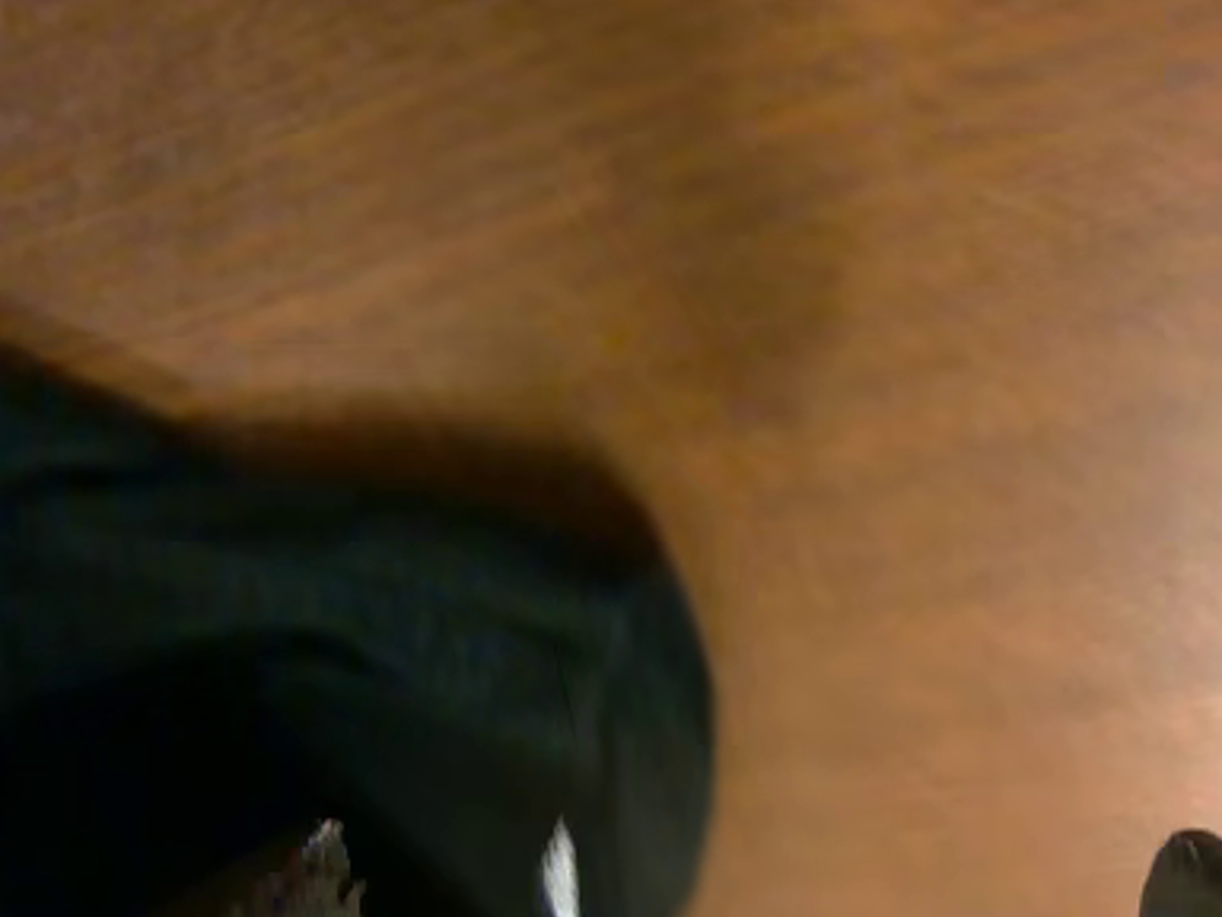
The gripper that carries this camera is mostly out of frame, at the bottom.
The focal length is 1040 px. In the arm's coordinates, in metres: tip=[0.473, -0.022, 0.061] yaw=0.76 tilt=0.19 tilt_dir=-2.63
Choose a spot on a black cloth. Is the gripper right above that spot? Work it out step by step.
Black cloth: pixel (116, 651)
Going straight down, the gripper lands at: (835, 559)
Offset right in the picture ≈ -0.122 m
Offset up in the picture ≈ -0.022 m
Picture right, in the arm's axes = (cos(yaw), sin(yaw)) = (cos(0.76), sin(0.76)) = (0.725, 0.689)
Picture up, in the arm's axes = (-sin(yaw), cos(yaw)) = (-0.689, 0.725)
Move = offset right × picture right + offset up × picture up = -0.122 × (0.725, 0.689) + (-0.022) × (-0.689, 0.725) = (-0.073, -0.100) m
Target = tip + move = (0.473, -0.022) + (-0.073, -0.100) = (0.400, -0.122) m
Length of the move = √((-0.073)² + (-0.100)²) = 0.124 m
Lined up (within 0.02 m)? 0.124 ≥ 0.02, so no
